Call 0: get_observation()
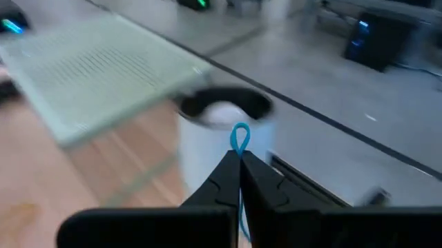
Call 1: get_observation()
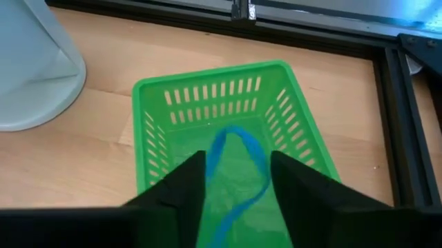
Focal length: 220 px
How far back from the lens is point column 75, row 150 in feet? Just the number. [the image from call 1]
0.6
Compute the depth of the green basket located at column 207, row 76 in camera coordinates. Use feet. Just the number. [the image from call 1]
0.5
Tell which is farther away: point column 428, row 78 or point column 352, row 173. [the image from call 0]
point column 428, row 78
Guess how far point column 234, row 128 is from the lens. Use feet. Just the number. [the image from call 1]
0.7
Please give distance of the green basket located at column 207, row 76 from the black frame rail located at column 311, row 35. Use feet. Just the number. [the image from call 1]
0.5
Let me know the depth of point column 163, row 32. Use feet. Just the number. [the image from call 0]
8.8
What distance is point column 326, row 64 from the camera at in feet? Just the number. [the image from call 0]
7.6
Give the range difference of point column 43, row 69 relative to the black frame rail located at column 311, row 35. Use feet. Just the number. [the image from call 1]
-0.2
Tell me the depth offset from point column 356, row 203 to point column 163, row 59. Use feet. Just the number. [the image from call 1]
0.6
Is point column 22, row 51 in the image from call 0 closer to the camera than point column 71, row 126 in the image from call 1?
no
